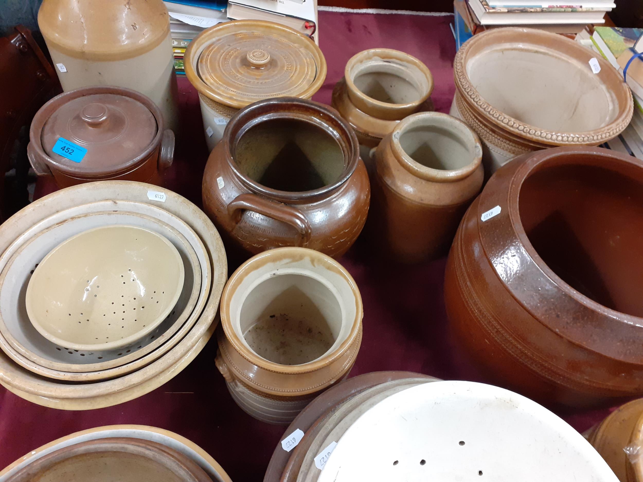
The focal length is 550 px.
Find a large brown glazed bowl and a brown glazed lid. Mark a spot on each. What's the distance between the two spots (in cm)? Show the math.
Large brown glazed bowl: at (542, 87), depth ~ 91.3 cm
Brown glazed lid: at (255, 63), depth ~ 83.1 cm
Difference in the image plane ~ 47.0 cm
Depth difference = 91.3 - 83.1 = 8.2 cm
Straight-line distance = sqrt(difference in the image plane**2 + depth difference**2) = sqrt(47.0**2 + 8.2**2) = 47.7 cm
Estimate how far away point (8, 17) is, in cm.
88.0
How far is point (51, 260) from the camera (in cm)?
67.7
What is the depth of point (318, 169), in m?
0.82
